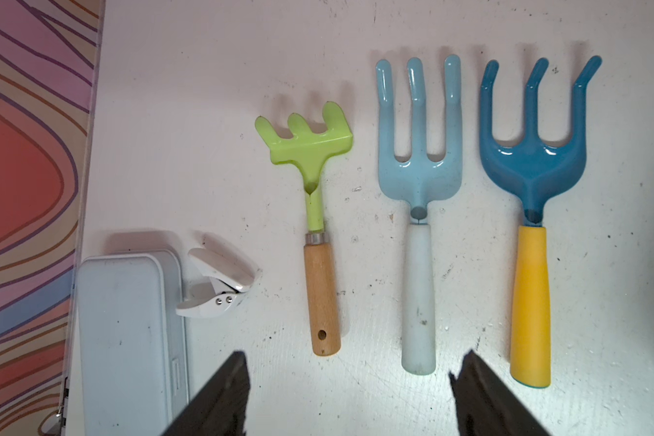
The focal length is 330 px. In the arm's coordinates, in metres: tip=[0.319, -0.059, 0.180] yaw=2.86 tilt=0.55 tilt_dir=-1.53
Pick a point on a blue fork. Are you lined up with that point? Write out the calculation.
Blue fork: at (419, 182)
Spot straight below the gripper: (391, 265)
Gap right in the picture ≈ 0.022 m
Gap up in the picture ≈ 0.063 m
Picture right, in the arm's axes = (cos(yaw), sin(yaw)) = (cos(2.86), sin(2.86)) = (-0.961, 0.278)
Picture up, in the arm's axes = (-sin(yaw), cos(yaw)) = (-0.278, -0.961)
Move = gap right * picture right + gap up * picture up = 0.022 * (-0.961, 0.278) + 0.063 * (-0.278, -0.961) = (-0.039, -0.054) m
Goal = tip + move = (0.319, -0.059) + (-0.039, -0.054) = (0.280, -0.113) m
Distance to move = sqrt((-0.039)^2 + (-0.054)^2) = 0.067 m
Lined up (within 0.02 m)? 0.067 >= 0.02, so no
